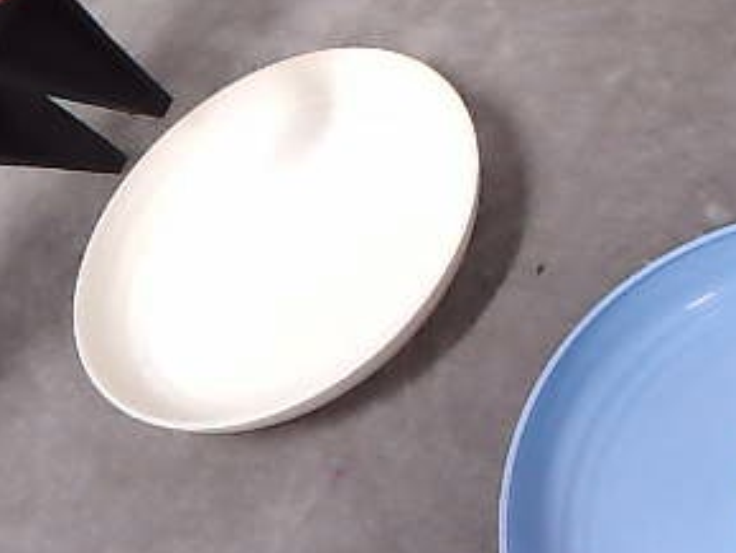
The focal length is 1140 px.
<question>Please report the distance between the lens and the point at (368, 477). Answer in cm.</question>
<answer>~42.9 cm</answer>
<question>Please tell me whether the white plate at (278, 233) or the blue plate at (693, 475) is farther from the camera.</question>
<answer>The white plate</answer>
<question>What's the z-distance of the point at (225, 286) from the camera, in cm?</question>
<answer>~51.1 cm</answer>
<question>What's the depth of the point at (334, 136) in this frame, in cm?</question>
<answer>~52.7 cm</answer>
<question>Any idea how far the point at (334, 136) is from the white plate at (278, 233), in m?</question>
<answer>~0.054 m</answer>
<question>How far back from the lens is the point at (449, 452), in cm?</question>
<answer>~41.7 cm</answer>
